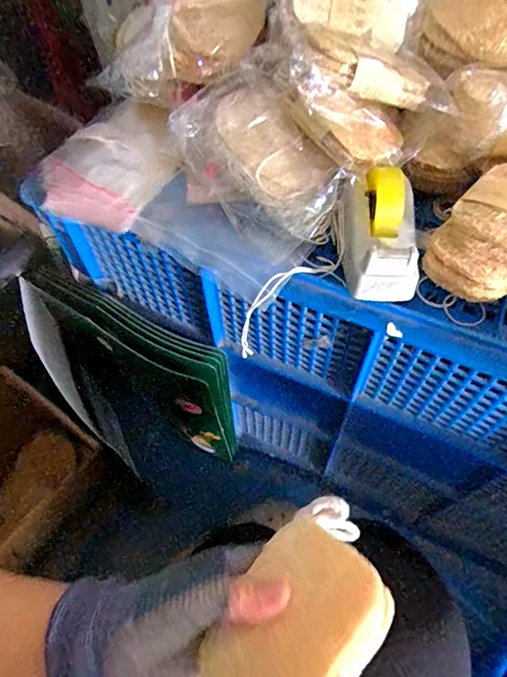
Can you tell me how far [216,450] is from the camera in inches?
30.50

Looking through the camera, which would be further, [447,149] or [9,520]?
[9,520]

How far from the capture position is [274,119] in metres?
0.39

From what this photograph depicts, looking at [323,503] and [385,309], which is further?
[385,309]

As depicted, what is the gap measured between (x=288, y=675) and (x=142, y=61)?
483 millimetres

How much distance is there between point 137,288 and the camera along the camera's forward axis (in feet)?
1.70

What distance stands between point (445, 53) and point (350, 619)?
47.1cm

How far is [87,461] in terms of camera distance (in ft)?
2.42

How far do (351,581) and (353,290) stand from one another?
0.688 ft

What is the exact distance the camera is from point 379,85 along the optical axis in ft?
1.15

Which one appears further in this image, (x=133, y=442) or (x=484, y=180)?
(x=133, y=442)

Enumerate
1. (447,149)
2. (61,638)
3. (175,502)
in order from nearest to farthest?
(61,638) → (447,149) → (175,502)

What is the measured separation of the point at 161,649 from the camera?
9.36 inches

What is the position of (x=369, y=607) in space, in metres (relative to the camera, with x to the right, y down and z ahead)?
(0.056, 0.129, 0.216)

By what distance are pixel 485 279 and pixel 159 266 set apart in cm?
29.6

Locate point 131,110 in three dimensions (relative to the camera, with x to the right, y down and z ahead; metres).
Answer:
(-0.125, -0.233, 0.461)

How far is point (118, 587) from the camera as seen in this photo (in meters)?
0.26

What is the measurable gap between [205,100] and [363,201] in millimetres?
167

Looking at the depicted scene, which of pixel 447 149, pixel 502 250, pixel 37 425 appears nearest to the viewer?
pixel 502 250

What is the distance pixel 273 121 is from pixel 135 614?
0.37m

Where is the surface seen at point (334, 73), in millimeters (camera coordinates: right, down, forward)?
(62, -203, 346)

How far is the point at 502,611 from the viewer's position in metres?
0.66

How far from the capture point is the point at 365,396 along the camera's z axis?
479mm
